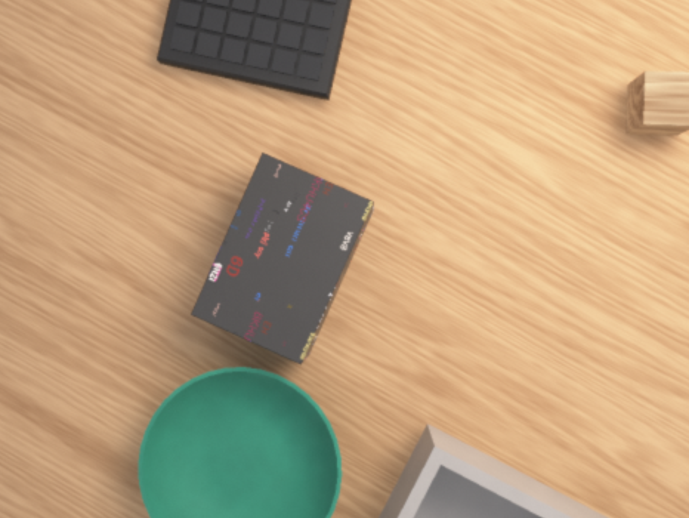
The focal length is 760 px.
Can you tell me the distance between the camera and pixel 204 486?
56.4 centimetres

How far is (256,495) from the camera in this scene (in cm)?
56.2

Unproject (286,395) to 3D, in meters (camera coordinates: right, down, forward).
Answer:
(-0.042, 0.099, 0.549)

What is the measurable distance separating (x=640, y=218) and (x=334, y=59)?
25.1 cm

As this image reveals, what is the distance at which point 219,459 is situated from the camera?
56.4 cm

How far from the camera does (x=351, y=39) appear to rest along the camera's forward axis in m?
0.571

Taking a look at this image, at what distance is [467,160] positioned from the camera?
56.5 cm

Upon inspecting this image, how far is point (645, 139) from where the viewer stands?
56.0 centimetres

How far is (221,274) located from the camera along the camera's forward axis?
1.664 feet

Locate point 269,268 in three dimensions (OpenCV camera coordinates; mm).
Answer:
(-50, 6, 506)

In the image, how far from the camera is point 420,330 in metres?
0.564

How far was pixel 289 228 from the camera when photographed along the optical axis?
1.660 ft

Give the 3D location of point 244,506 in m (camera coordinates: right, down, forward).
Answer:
(-0.074, 0.183, 0.563)
